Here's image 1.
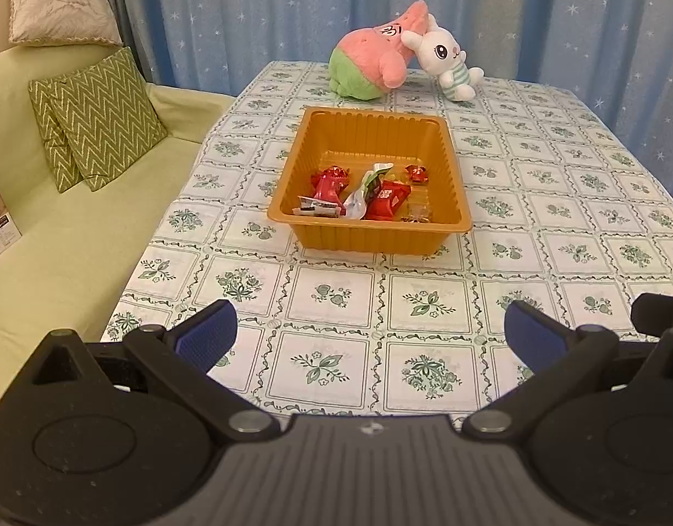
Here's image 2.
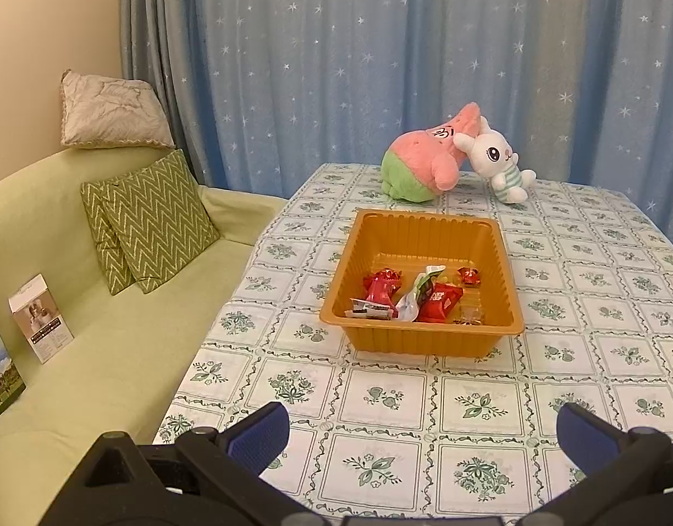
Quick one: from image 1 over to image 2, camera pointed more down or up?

up

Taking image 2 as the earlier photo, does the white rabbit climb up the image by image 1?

yes

